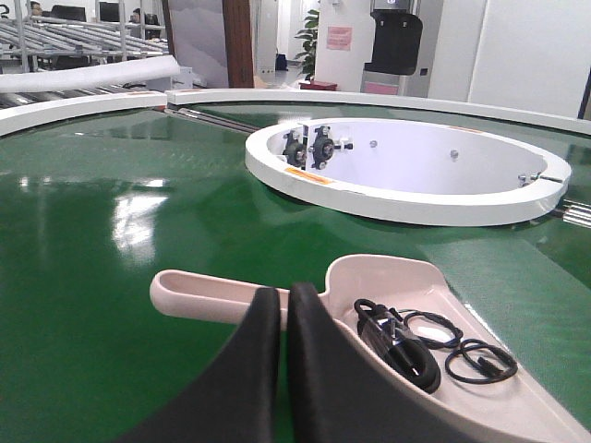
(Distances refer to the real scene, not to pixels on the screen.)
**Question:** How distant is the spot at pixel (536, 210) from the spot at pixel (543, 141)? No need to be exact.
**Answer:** 67 cm

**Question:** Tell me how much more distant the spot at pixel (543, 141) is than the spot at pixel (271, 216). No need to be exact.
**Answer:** 60 cm

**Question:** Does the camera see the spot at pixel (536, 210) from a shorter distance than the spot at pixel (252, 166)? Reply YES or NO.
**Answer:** YES

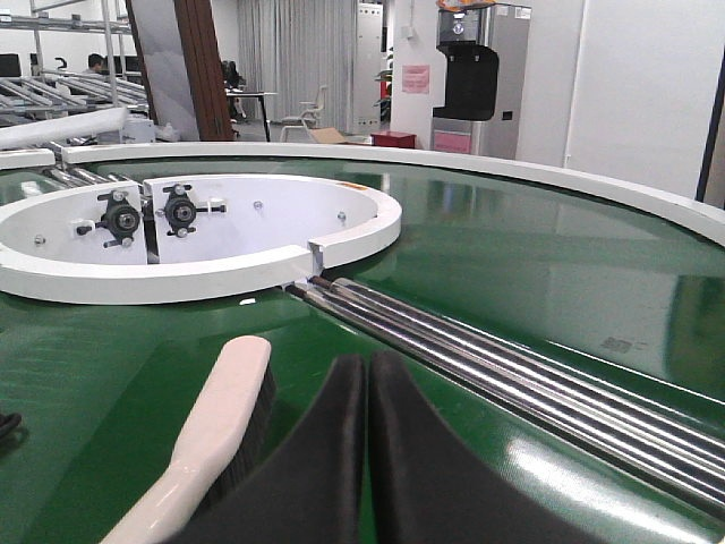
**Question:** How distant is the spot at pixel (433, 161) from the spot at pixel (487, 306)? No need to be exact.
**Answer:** 100 cm

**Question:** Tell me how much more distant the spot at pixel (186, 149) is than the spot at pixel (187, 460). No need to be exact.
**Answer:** 139 cm

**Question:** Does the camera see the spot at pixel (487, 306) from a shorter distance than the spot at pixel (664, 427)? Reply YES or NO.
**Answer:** NO

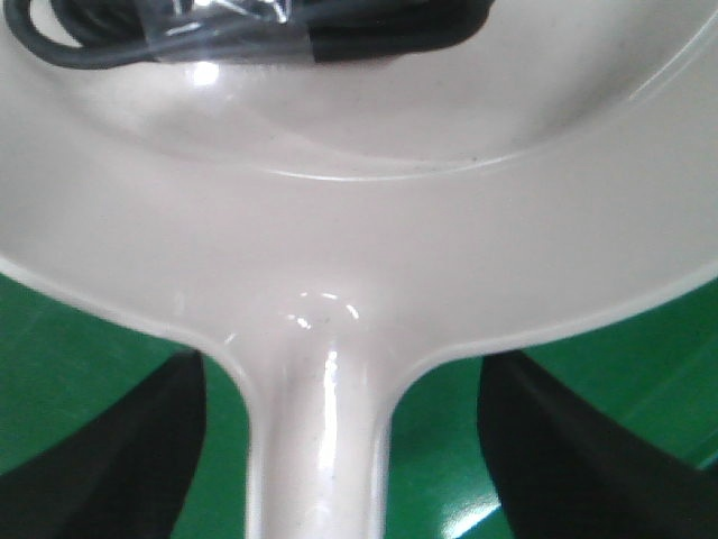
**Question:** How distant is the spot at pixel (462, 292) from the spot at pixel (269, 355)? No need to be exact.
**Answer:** 4 cm

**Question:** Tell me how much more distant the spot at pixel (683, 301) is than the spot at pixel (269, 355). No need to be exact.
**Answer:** 7 cm

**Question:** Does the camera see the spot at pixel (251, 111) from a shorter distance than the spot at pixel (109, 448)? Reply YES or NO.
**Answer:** NO

